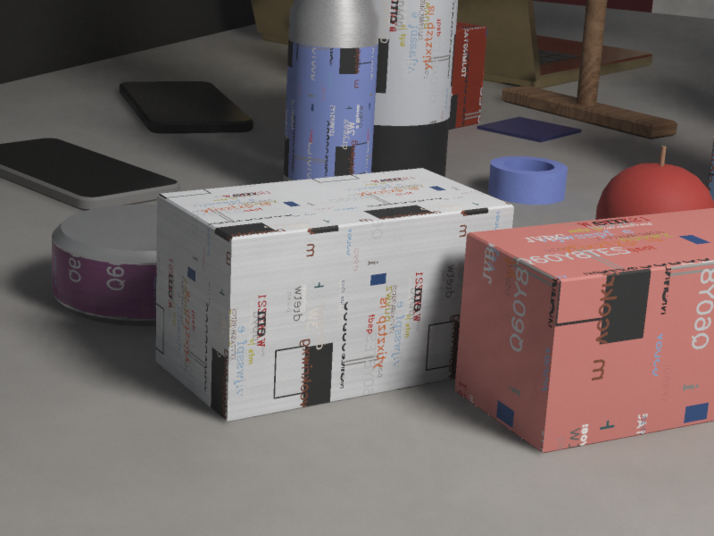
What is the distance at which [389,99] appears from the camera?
2.839 ft

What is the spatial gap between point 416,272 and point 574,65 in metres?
0.791

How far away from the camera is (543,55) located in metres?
1.345

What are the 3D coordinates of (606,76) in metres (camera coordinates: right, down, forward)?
(0.236, -0.181, 1.329)

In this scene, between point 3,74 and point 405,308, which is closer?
point 405,308

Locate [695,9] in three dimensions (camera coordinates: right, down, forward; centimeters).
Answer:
(58.1, -44.3, 240.8)

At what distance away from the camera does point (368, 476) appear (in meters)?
0.494

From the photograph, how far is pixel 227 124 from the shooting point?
3.308 feet

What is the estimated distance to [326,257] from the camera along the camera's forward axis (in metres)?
0.533

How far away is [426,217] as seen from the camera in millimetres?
552

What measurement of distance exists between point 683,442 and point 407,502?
12.3 centimetres

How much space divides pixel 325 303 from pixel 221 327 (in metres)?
0.042

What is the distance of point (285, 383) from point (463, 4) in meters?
0.763

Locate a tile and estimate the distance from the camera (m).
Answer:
[529, 129], 1.066 m

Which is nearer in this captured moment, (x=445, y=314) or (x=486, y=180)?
(x=445, y=314)

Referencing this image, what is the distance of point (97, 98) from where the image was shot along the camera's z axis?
3.625 feet

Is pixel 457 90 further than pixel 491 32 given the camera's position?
No

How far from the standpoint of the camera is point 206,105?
105.9 centimetres
